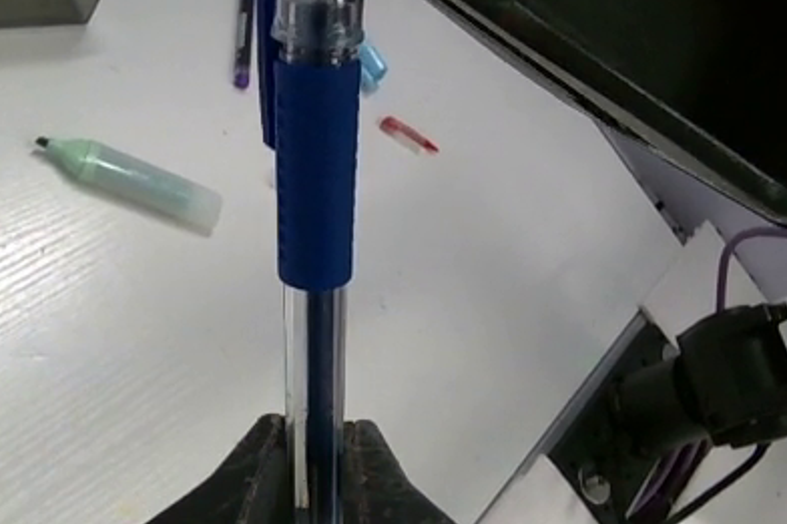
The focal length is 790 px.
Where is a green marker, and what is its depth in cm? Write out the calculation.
Position in the image: (87, 163)
Edges: (36, 141), (218, 216)
Size in pixels = √((218 - 36)² + (216 - 141)²) = 197 px
Real size ≈ 10.3 cm
Distance = focal length × real size / size in pixels = 790 × 10.3 / 197 = 41.3 cm
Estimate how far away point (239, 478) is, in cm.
10.8
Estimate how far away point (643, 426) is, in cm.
56.4
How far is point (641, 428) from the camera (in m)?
0.57
